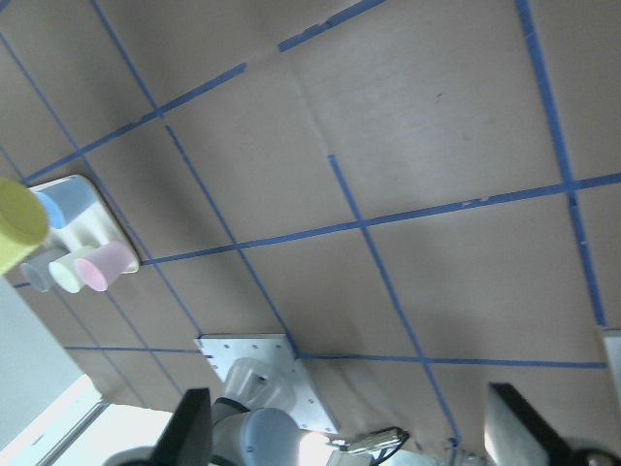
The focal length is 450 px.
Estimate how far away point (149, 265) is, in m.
0.905
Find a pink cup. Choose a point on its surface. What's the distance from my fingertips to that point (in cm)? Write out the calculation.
Where the fingertips would meet: pixel (345, 395), depth: about 16.0 cm
Pink cup: pixel (100, 267), depth: about 84.2 cm
Forward = object depth - fingertip depth = 84.2 - 16.0 = 68.2 cm
Right of the fingertips: about -40.8 cm
Down from the fingertips: about 0.7 cm
Straight-line distance = sqrt(forward^2 + right^2 + down^2) = sqrt(68.2^2 + (-40.8)^2 + 0.7^2) = 79.5 cm
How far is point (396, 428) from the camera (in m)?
0.815
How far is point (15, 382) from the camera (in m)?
1.355
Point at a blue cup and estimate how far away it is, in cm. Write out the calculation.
Position in the image: (68, 198)
Edge pixels: (60, 183), (76, 217)
Size in the image = sqrt((76 - 60)^2 + (217 - 183)^2) = 38 px
Physical size: about 6.7 cm
Depth = focal length * physical size / size in the image = 450 * 6.7 / 38 = 79.3 cm
